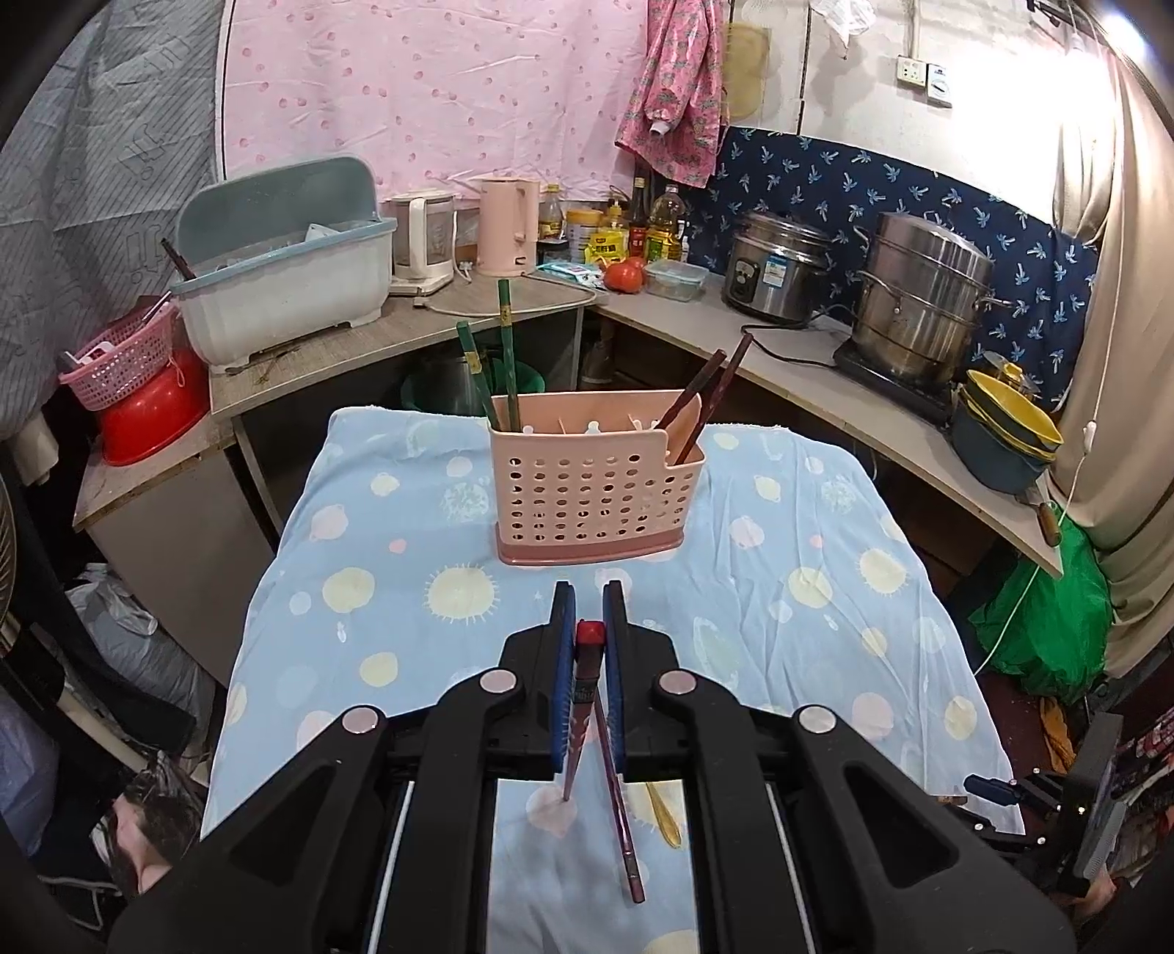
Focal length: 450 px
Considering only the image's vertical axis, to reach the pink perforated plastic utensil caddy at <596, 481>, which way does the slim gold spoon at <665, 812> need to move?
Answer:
up
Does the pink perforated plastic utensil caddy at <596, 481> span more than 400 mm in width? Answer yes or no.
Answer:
no
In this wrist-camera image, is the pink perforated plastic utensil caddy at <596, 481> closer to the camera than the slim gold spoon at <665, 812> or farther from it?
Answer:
farther
